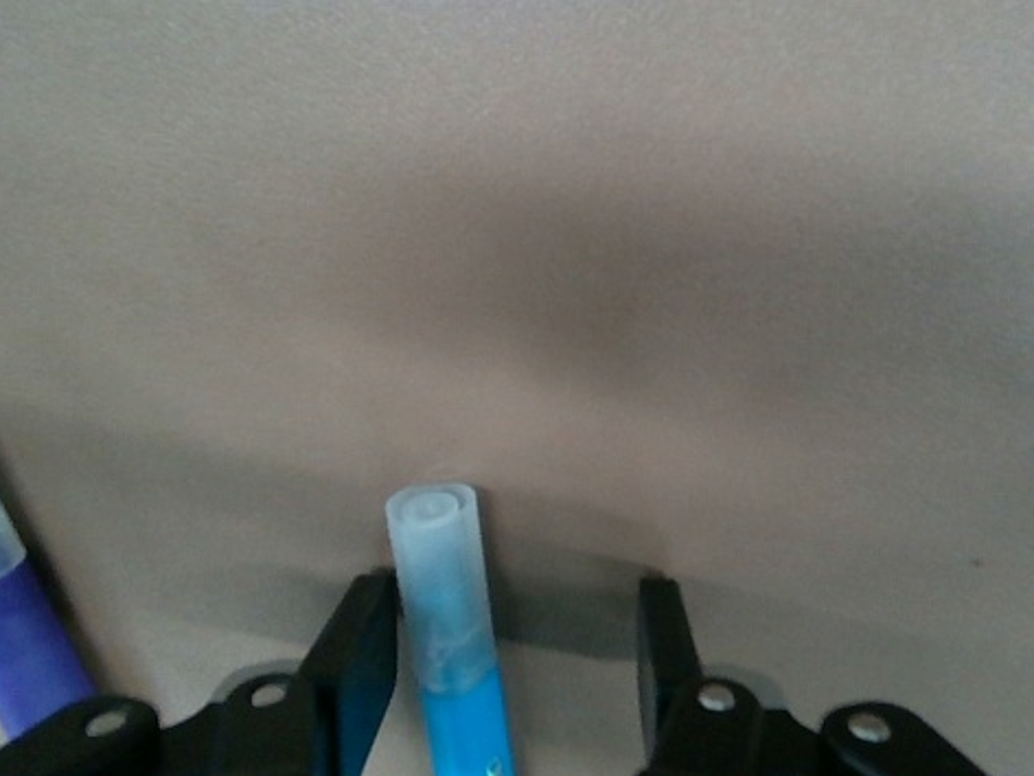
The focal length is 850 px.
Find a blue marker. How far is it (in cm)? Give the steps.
Pixel: (458, 689)
Endpoints: (414, 671), (499, 659)
Span in the image = √((499 - 414)² + (671 - 659)²) = 86 px
True span ≈ 1.5 cm
Distance = focal length · true span / span in the image = 850 · 1.5 / 86 = 14.8 cm
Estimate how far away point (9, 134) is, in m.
0.133
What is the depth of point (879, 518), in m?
0.151
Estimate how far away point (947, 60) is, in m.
0.126
